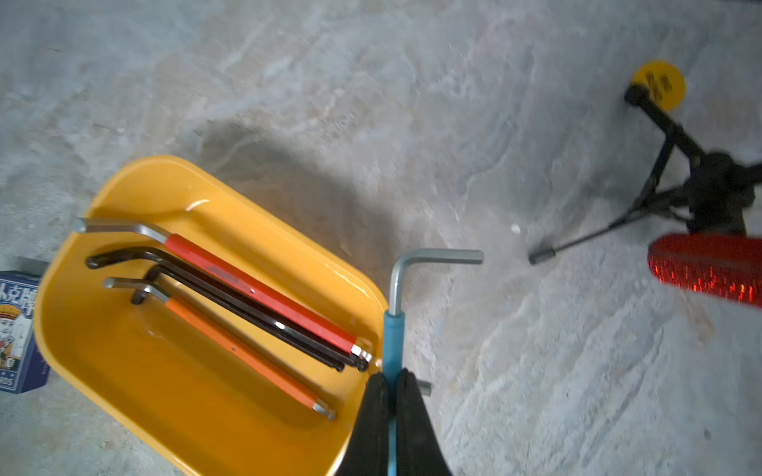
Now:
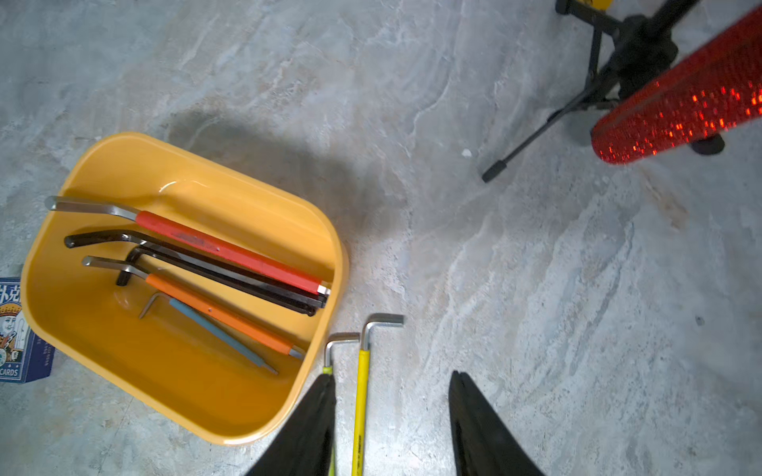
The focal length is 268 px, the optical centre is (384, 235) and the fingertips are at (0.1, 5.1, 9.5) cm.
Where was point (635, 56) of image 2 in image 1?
[715, 195]
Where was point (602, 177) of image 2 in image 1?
[641, 280]
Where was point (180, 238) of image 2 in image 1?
[211, 271]
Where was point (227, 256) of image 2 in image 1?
[259, 299]
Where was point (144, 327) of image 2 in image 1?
[159, 355]
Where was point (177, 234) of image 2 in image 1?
[210, 268]
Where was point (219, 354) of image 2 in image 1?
[236, 393]
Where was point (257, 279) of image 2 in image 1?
[288, 326]
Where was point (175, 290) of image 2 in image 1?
[198, 321]
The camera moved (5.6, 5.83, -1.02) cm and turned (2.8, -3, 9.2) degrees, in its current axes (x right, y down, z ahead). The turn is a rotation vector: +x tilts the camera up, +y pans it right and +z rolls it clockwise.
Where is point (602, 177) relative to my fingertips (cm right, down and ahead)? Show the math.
Match in image 1: (641, 280)
Lens distortion: small
Corrected for the turn = (641, 280) rotated by (-2.8, 3, -9.2) degrees = (676, 251)
Parallax in x = 676 - 602 = 74 px
Pixels from centre = 676 - 384 = 292 px
Depth = (focal length * move right - pixels from centre * move ahead) / parallax = (268 * 5.6 - 292 * (-1.02)) / 74 = (1500.8 - (-297.84)) / 74 = 1798.64 / 74 = 24.3 cm
Right of the camera ≈ 19.8 cm
Down from the camera ≈ -4.9 cm
Offset = (right, down, depth) - fingertips = (19.8, -4.9, 24.3) - (0.1, 5.1, 9.5) = (19.7, -10.0, 14.8) cm
Would the fingertips close on that exact spot? no
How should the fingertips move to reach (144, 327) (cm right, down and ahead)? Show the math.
Match in image 1: (159, 355)
Lens distortion: small
Corrected for the turn = (159, 355) rotated by (-2.8, 3, -9.2) degrees = (199, 399)
Parallax in y = 399 - 327 = 72 px
Pixels from centre = 399 - 235 = 164 px
Depth = (focal length * move down - pixels from centre * move ahead) / parallax = (268 * 5.83 - 164 * (-1.02)) / 72 = (1562.44 - (-167.28)) / 72 = 1729.72 / 72 = 24.0 cm
Right of the camera ≈ -21.7 cm
Down from the camera ≈ 7.7 cm
Offset = (right, down, depth) - fingertips = (-21.7, 7.7, 24.0) - (0.1, 5.1, 9.5) = (-21.8, 2.6, 14.5) cm
Would the fingertips close on that exact spot? no
